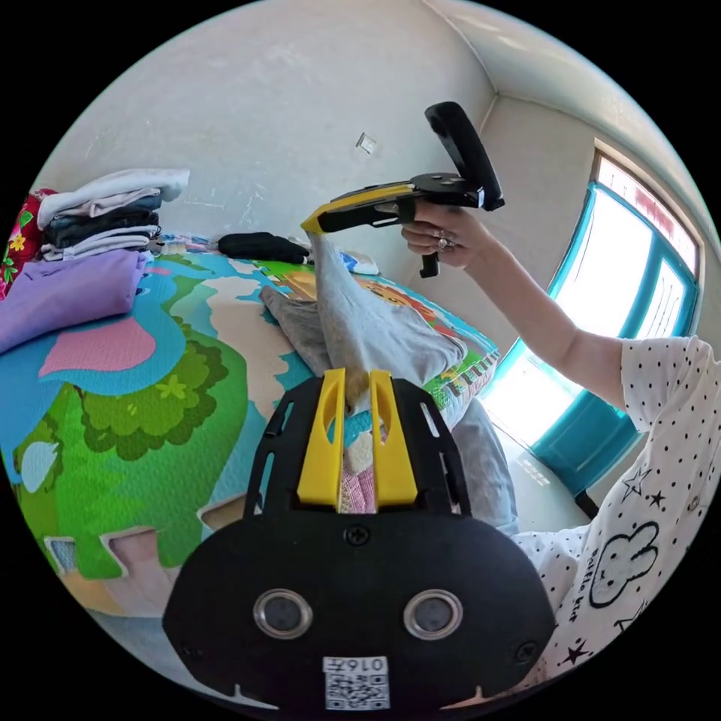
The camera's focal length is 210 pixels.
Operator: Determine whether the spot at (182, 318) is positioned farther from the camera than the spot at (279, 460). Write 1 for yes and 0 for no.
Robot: 1
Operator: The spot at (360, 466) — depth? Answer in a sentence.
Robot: The camera's distance to the spot at (360, 466) comes out to 0.173 meters.
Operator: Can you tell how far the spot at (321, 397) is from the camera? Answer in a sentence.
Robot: Looking through the camera, the spot at (321, 397) is about 0.098 meters away.
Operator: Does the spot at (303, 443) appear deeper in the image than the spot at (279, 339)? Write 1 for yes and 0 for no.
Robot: 0
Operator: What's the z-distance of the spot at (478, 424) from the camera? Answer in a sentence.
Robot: The distance from the camera to the spot at (478, 424) is 0.483 meters.
